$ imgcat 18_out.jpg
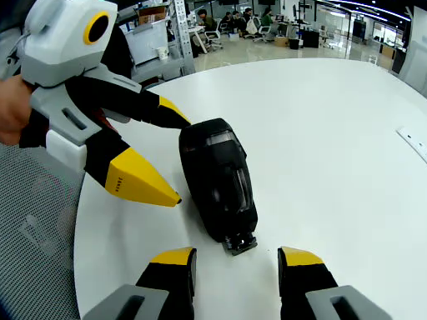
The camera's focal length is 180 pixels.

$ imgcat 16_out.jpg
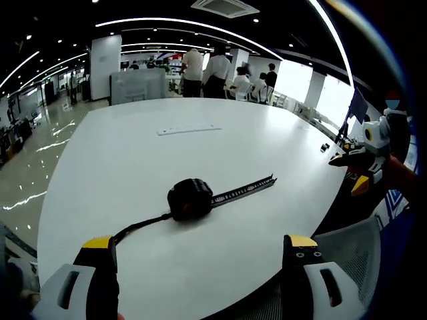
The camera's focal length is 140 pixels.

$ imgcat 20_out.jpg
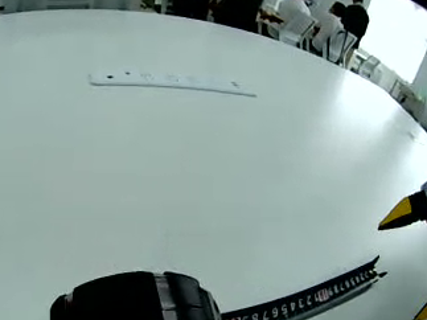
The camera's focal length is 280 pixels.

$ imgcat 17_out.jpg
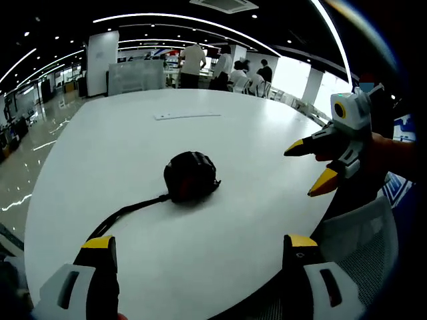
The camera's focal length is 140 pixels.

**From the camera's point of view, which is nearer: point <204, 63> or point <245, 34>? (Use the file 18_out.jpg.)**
point <204, 63>

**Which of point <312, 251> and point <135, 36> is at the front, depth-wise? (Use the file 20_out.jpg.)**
point <312, 251>

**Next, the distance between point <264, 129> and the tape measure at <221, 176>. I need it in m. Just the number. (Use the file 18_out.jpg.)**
0.159

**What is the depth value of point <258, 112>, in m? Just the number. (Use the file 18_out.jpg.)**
0.286

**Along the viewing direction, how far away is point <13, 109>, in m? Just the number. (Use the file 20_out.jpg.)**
0.278

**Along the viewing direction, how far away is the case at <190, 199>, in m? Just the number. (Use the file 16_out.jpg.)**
0.243

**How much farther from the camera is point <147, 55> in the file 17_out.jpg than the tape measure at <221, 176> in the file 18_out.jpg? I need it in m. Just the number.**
4.030

